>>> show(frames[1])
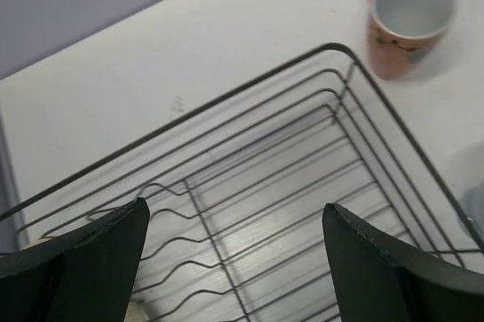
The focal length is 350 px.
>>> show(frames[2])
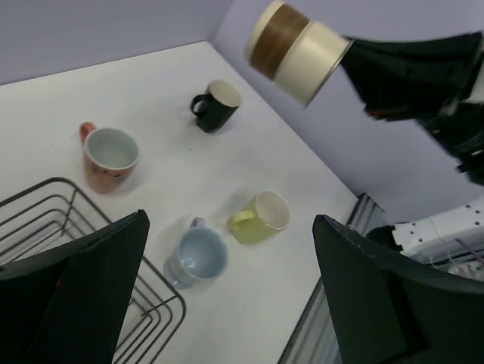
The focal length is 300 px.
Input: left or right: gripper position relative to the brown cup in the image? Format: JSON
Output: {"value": "right"}
